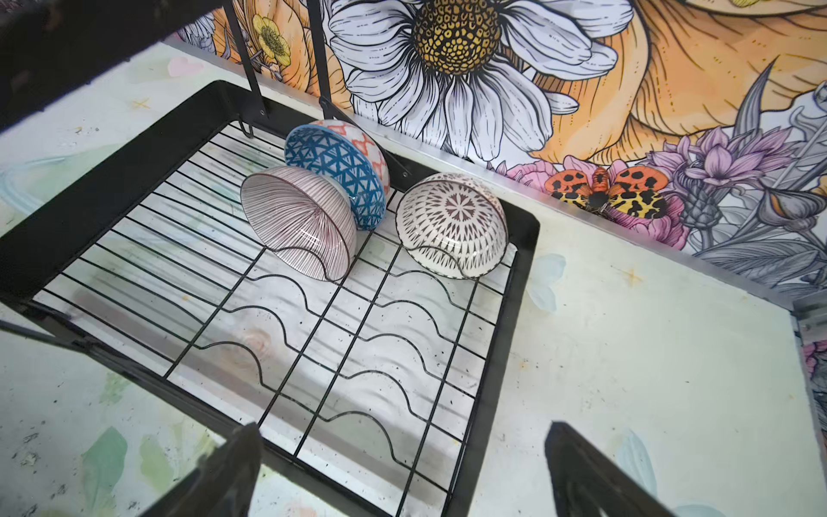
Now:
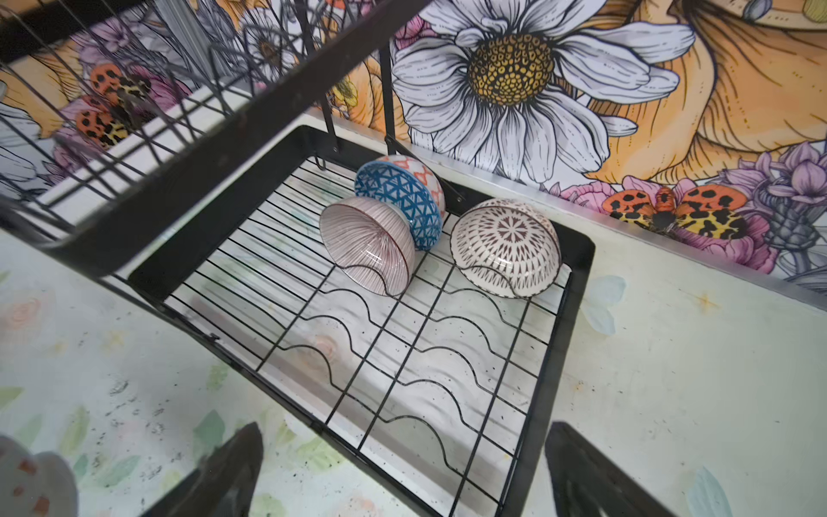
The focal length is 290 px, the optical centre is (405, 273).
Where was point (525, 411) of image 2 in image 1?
[473, 394]
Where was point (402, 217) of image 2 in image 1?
[342, 192]
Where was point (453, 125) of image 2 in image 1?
[398, 94]
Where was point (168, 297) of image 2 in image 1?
[39, 292]
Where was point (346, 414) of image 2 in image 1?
[282, 415]
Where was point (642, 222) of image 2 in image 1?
[580, 202]
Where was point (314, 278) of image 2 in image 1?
[240, 262]
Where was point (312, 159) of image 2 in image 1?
[235, 124]
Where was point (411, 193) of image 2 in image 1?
[353, 166]
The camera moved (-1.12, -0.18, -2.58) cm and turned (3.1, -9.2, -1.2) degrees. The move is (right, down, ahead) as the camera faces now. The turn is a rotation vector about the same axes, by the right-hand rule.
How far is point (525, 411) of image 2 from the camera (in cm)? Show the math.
Match in image 1: (473, 394)
Lens distortion: small, but non-square pixels can throw off triangulation
Depth by eye ≈ 27.0 cm
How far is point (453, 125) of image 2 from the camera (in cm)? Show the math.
Match in image 1: (398, 94)
Lens distortion: small, but non-square pixels can throw off triangulation
Depth by eye ≈ 45.2 cm
